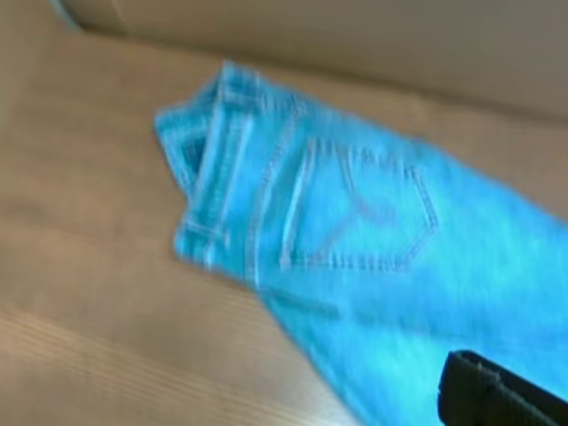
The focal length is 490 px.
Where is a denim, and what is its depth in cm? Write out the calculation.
Location: (402, 261)
Edges: (350, 409), (477, 172)
Size in pixels = √((477 - 350)² + (409 - 172)²) = 269 px
True size ≈ 27.9 cm
Depth = focal length · true size / size in pixels = 490 · 27.9 / 269 = 50.8 cm
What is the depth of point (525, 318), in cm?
45.9
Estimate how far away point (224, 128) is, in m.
0.543
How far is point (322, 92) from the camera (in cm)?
58.9
